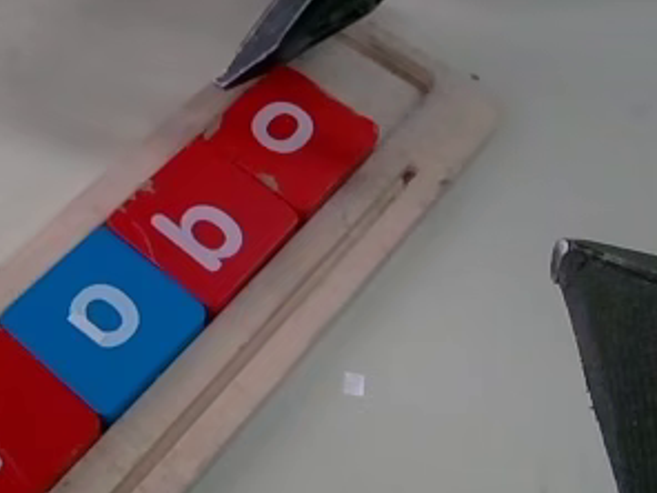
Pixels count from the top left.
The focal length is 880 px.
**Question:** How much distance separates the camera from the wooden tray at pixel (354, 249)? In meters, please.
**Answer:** I'd estimate 0.203 metres.

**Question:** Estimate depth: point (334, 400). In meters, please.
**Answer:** 0.186 metres, roughly.

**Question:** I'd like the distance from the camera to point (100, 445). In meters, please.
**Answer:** It's about 0.165 metres away.

